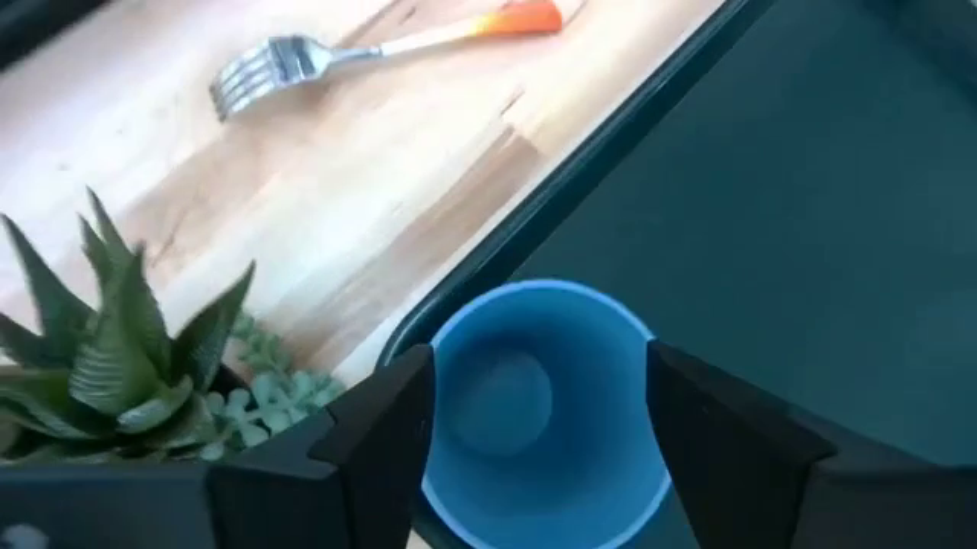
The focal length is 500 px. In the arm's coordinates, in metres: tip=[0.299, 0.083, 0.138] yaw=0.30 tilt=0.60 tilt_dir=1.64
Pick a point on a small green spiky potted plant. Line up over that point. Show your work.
Small green spiky potted plant: pixel (106, 351)
Spot straight below the gripper: (472, 382)
Offset right in the picture ≈ -0.110 m
Offset up in the picture ≈ 0.005 m
Picture right, in the arm's axes = (cos(yaw), sin(yaw)) = (cos(0.30), sin(0.30)) = (0.955, 0.296)
Picture up, in the arm's axes = (-sin(yaw), cos(yaw)) = (-0.296, 0.955)
Move = offset right × picture right + offset up × picture up = -0.110 × (0.955, 0.296) + 0.005 × (-0.296, 0.955) = (-0.107, -0.028) m
New position = tip + move = (0.299, 0.083) + (-0.107, -0.028) = (0.192, 0.055) m
Distance to move = √((-0.107)² + (-0.028)²) = 0.111 m
Lined up already (within 0.02 m)? 0.111 ≥ 0.02, so no
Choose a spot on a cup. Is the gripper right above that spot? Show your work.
Cup: pixel (533, 404)
Spot straight below the gripper: (472, 382)
Offset right in the picture ≈ 0.031 m
Offset up in the picture ≈ -0.011 m
Picture right, in the arm's axes = (cos(yaw), sin(yaw)) = (cos(0.30), sin(0.30)) = (0.955, 0.296)
Picture up, in the arm's axes = (-sin(yaw), cos(yaw)) = (-0.296, 0.955)
Move = offset right × picture right + offset up × picture up = 0.031 × (0.955, 0.296) + (-0.011) × (-0.296, 0.955) = (0.033, -0.001) m
New position = tip + move = (0.299, 0.083) + (0.033, -0.001) = (0.332, 0.082) m
Distance to move = √(0.033² + (-0.001)²) = 0.033 m
Lined up (within 0.02 m)? 0.033 ≥ 0.02, so no
